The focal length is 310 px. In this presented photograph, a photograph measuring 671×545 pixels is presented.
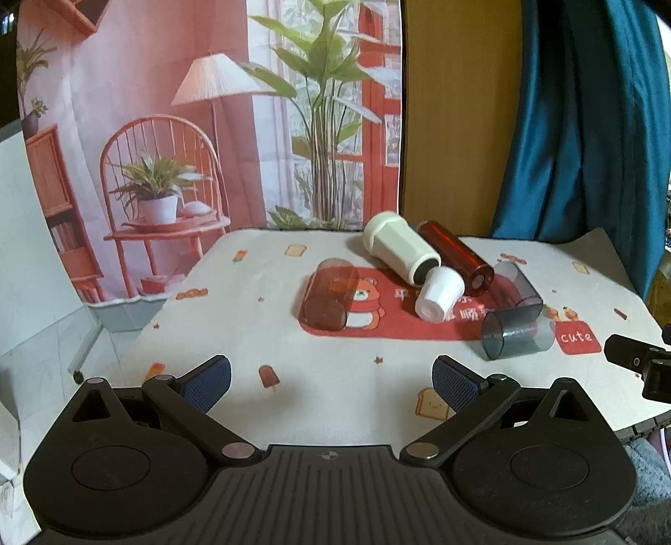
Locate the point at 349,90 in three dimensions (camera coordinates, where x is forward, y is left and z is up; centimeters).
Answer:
(68.4, -4.5, 49.3)

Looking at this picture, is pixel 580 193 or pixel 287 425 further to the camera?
pixel 580 193

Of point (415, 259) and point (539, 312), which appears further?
point (415, 259)

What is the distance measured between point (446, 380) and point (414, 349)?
29.6 cm

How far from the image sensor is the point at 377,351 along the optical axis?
40.6 cm

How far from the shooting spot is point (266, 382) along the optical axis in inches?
14.44

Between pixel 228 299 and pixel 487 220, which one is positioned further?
pixel 487 220

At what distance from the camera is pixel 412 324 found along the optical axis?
44.5 cm

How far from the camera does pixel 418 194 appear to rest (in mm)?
817

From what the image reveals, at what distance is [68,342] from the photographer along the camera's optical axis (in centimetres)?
104.8

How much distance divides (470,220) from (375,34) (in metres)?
0.54

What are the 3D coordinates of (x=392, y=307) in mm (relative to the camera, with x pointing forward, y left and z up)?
(480, -94, -34)

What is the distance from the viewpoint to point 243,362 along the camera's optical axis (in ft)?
1.28

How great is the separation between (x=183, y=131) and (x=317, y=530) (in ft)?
2.92

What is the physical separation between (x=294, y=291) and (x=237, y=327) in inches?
4.67

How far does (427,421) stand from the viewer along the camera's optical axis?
0.31 m

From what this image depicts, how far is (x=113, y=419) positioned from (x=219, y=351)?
1.200 ft

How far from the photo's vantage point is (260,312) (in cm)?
47.7

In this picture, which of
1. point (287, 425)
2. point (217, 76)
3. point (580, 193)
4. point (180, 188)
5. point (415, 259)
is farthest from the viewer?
point (180, 188)

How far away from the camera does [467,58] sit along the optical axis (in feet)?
1.72

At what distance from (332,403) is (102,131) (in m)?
0.94

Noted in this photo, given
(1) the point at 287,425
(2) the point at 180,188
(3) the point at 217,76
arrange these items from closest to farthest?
(1) the point at 287,425 → (3) the point at 217,76 → (2) the point at 180,188

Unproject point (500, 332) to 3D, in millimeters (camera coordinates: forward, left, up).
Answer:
(347, -210, -60)
